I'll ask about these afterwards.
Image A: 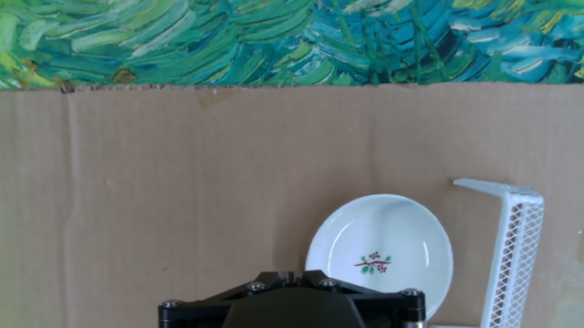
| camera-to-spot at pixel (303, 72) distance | 11.3 inches |
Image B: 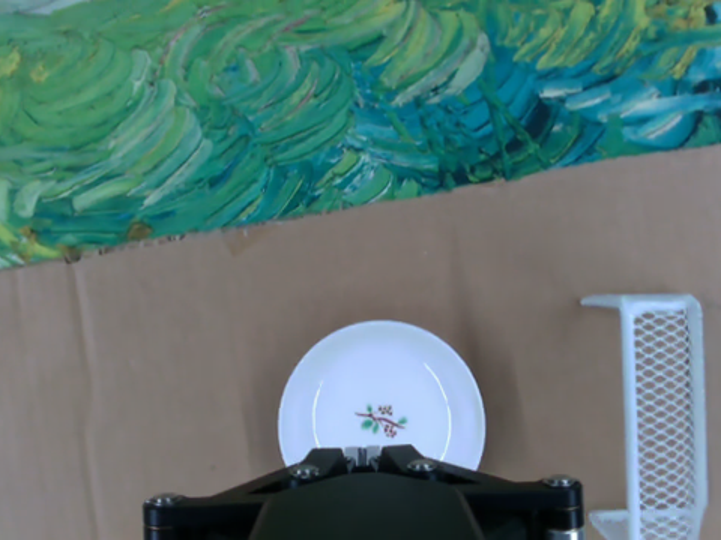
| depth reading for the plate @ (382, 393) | 13.6 inches |
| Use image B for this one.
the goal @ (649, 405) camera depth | 13.7 inches |
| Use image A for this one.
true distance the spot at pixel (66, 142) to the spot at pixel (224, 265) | 5.2 inches |
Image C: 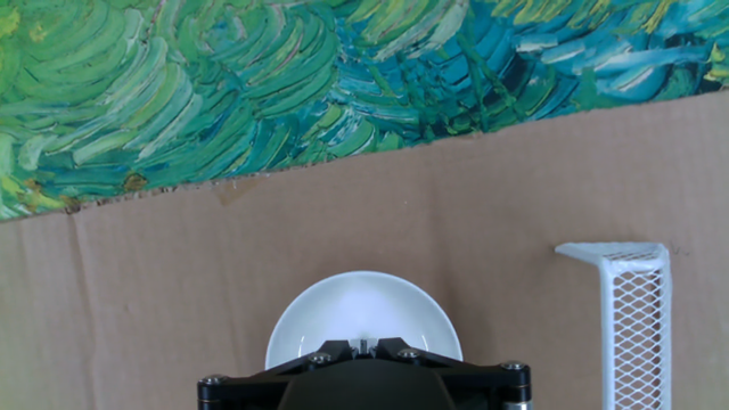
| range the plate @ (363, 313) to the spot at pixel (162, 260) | 4.7 inches |
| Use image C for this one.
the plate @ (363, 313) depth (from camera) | 10.9 inches |
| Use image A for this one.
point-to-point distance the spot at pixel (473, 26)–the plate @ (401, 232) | 6.2 inches |
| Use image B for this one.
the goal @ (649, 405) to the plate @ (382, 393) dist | 5.4 inches |
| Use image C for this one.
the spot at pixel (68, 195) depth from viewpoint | 11.7 inches |
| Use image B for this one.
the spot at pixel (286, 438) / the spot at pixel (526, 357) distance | 5.2 inches |
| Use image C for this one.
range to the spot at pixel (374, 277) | 10.6 inches |
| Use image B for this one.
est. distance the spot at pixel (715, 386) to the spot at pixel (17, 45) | 16.3 inches |
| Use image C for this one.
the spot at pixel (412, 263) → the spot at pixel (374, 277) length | 1.1 inches |
